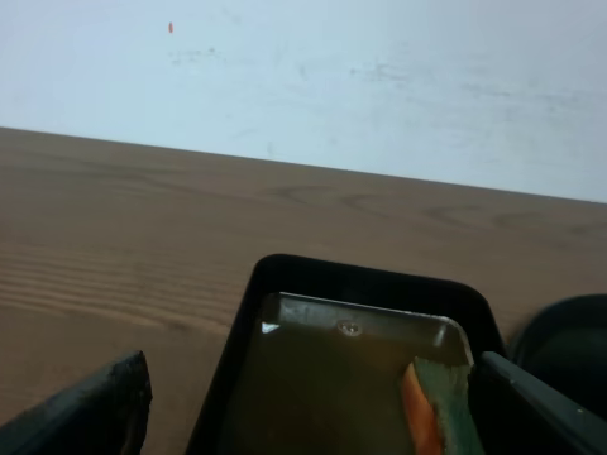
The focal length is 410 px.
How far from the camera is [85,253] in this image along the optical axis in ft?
1.248

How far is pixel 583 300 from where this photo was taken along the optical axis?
0.367 meters

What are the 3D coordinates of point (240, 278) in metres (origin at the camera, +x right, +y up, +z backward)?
(-0.057, -0.047, -0.375)

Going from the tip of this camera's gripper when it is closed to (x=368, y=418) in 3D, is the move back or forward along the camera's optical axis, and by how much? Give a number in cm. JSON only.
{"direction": "forward", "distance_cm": 17.0}

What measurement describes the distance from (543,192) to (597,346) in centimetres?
32.9

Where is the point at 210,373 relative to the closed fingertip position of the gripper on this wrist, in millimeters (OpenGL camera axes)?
(-65, -67, -190)

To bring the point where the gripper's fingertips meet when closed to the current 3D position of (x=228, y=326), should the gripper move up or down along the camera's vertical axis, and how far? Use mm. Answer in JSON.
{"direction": "down", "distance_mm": 44}

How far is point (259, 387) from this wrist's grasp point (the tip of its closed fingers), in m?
0.199

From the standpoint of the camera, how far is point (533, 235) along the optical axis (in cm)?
50.3

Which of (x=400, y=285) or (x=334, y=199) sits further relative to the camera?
(x=334, y=199)

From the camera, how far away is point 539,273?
0.433m

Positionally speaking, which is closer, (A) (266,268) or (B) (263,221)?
(A) (266,268)

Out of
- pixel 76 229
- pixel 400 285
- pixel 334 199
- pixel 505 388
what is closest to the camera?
pixel 505 388

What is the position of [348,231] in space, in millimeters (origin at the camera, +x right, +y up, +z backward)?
(51, -5, -464)

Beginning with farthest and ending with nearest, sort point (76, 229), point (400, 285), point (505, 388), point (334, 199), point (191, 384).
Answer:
point (334, 199), point (76, 229), point (400, 285), point (191, 384), point (505, 388)

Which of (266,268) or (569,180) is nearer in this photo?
(266,268)

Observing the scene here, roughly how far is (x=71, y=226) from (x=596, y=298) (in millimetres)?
508

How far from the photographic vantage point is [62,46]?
543 mm

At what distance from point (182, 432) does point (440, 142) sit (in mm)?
488

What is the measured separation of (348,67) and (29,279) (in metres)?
0.424

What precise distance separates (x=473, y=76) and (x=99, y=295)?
49.9 cm

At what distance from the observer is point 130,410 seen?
3.53 inches

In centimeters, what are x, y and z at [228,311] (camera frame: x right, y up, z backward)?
(-6.2, -6.9, -33.8)

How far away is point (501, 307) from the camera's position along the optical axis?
379 mm

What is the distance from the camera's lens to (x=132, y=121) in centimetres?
59.0

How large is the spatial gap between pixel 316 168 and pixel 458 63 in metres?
0.233

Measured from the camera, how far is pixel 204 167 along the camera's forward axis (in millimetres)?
565
